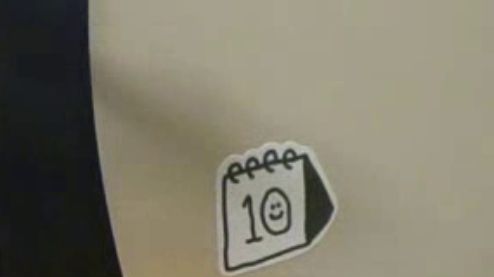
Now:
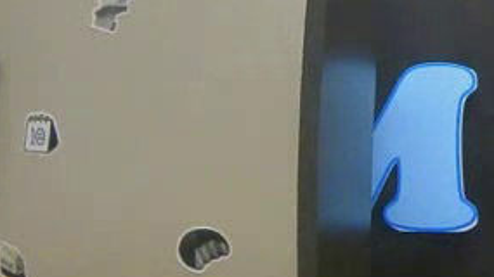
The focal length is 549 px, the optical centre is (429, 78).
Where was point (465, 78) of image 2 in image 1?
out of view
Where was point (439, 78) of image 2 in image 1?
out of view
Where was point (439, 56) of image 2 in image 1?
out of view
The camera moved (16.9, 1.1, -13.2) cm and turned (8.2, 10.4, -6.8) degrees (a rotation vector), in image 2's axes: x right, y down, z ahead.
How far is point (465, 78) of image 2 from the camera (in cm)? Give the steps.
Same point in image 1: out of view, so can't triangulate
Depth ≈ 92.9 cm
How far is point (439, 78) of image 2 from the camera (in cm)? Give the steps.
Same point in image 1: out of view, so can't triangulate
Depth ≈ 92.9 cm
